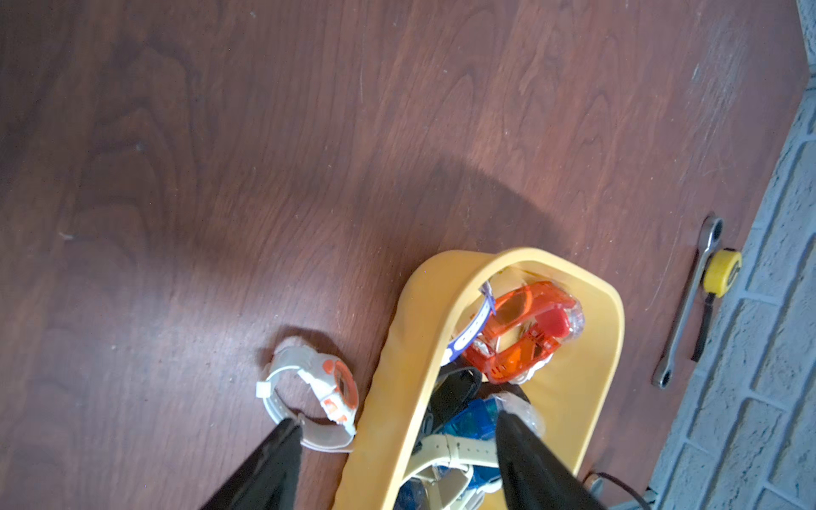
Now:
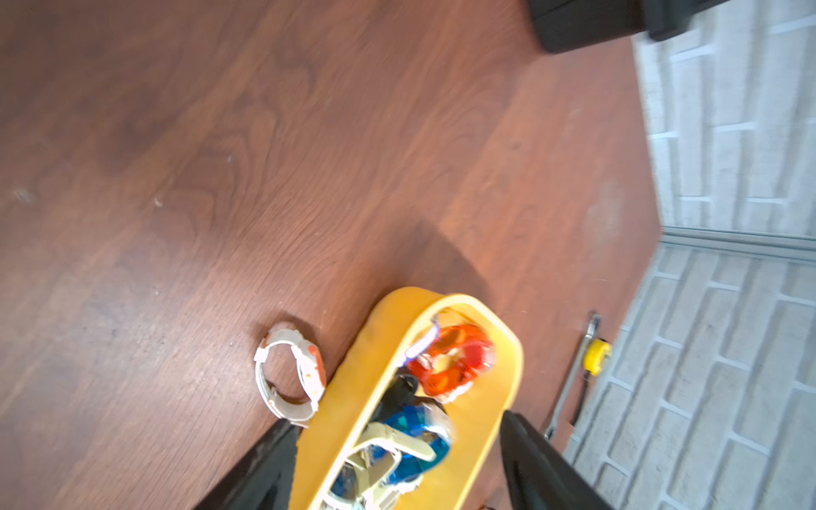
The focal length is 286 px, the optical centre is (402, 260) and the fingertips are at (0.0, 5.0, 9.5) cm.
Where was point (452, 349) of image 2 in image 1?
[519, 322]
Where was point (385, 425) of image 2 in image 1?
[446, 434]
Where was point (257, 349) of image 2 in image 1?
[259, 383]
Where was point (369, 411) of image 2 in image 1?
[416, 427]
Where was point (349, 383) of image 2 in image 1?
[386, 397]
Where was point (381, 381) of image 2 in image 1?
[425, 390]
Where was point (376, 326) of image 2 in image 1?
[406, 318]
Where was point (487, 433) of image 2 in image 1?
[591, 407]
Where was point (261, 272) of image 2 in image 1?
[238, 286]
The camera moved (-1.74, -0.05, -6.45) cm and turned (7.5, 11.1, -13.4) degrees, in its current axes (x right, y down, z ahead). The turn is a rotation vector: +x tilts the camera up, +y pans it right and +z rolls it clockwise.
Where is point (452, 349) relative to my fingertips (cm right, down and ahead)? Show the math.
In image 1: (519, 322)
Lens distortion: small, but non-square pixels can throw off triangulation
Depth ≈ 26.9 cm
Right of the camera ≈ 4.7 cm
Down from the camera ≈ 7.9 cm
From the fingertips = (right, down, depth) − fingertips = (4.7, 7.9, 26.9) − (0.0, 5.0, 9.5) = (4.7, 2.9, 17.4) cm
Between the fingers? no
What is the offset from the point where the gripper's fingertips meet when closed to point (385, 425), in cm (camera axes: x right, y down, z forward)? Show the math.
In image 1: (446, 434)
Lens distortion: small
Corrected for the turn = (446, 434) rotated by (-7.5, -11.1, 13.4) degrees = (342, 490)
Shift in y = 490 − 425 = 65 px
Pixels from centre = 490 − 260 = 230 px
Depth = (focal length × move down − pixels from centre × move ahead) ÷ shift = (286 × (-0.05) − 230 × (-6.45)) ÷ 65 = (-14.3 − (-1483.5)) ÷ 65 = 1469.2 ÷ 65 = 22.6 cm
Right of the camera ≈ -1.4 cm
Down from the camera ≈ 12.2 cm
From the fingertips = (right, down, depth) − fingertips = (-1.4, 12.2, 22.6) − (0.0, 5.0, 9.5) = (-1.4, 7.2, 13.1) cm
Between the fingers? no
